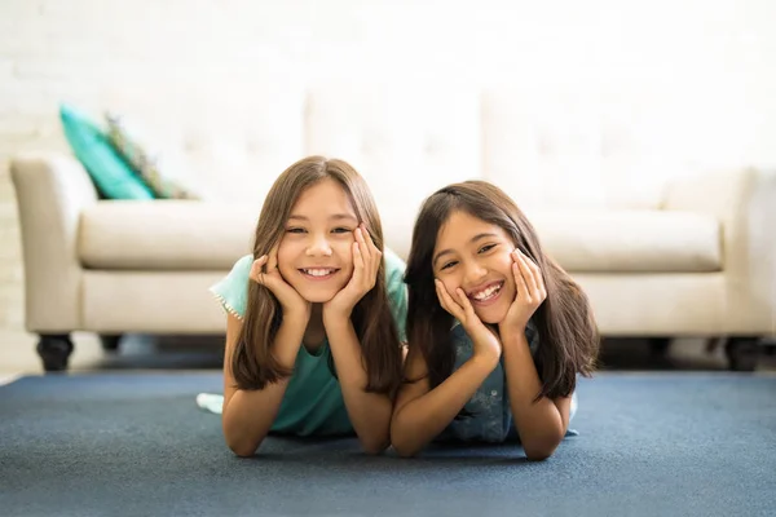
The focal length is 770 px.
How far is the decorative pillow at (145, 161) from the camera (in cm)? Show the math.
Edges: (104, 112), (192, 199)
Actual span ≈ 39.9 cm
Span in pixels = √((192 − 104)² + (199 − 112)²) = 124 px
Depth = focal length × actual span / span in pixels = 770 × 39.9 / 124 = 247.8 cm
